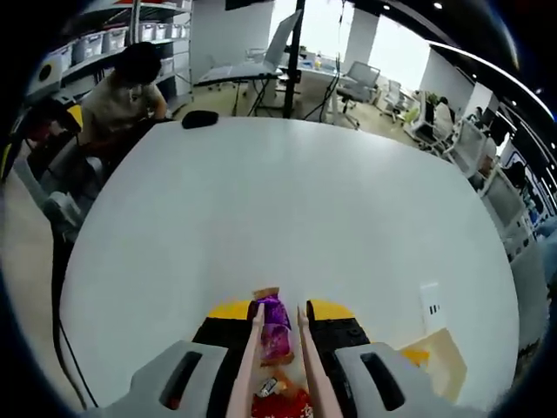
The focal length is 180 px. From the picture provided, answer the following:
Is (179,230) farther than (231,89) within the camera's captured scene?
No

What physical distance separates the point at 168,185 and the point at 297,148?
0.259 metres

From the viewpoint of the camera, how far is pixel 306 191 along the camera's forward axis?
0.288 m

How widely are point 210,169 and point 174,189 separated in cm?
7.2

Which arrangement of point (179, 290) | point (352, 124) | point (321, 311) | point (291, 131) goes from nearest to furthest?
1. point (321, 311)
2. point (179, 290)
3. point (291, 131)
4. point (352, 124)

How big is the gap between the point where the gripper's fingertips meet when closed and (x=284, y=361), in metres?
0.083

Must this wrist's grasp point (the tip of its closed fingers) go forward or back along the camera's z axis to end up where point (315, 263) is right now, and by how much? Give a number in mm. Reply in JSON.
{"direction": "forward", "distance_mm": 86}

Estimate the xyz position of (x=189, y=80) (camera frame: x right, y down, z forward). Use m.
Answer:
(-1.682, -2.450, 2.365)

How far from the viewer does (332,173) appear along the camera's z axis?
1.065 feet

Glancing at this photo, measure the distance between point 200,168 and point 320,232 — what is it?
0.230m

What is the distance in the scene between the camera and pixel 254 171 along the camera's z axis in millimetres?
305

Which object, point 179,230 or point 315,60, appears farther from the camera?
point 315,60

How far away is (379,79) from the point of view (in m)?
3.006

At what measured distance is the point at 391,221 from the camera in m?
0.268

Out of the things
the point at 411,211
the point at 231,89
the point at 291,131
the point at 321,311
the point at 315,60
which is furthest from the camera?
the point at 231,89

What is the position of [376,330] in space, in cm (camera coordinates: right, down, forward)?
(11.0, 13.4, 16.3)

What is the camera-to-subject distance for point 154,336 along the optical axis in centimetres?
13.3

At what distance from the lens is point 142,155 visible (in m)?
0.316

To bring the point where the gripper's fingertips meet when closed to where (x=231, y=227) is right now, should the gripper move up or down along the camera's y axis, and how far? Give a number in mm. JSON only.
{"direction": "up", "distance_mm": 39}

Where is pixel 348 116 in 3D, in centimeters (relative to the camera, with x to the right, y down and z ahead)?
(97.8, -145.1, 229.6)

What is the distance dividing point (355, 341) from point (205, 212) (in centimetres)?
23.6

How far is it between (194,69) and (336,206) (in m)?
4.544

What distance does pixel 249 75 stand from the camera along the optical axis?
1.449 feet

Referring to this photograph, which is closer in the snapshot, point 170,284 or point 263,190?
point 170,284

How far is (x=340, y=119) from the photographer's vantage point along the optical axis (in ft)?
7.330

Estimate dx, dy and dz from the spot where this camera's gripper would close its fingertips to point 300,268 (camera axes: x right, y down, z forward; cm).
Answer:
(1.1, 0.7, 8.0)

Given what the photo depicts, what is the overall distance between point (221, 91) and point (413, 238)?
3993 mm
